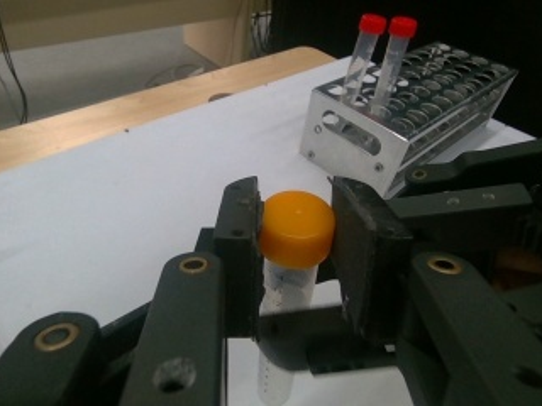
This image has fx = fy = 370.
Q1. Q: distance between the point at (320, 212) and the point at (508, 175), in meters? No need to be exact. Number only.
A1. 0.09

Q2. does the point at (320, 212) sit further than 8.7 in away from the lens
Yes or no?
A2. No.

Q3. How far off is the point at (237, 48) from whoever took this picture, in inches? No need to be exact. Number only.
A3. 71

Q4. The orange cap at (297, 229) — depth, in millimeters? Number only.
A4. 95

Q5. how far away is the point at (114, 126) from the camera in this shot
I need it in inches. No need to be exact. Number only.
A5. 17

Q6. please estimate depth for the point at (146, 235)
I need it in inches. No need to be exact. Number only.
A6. 11

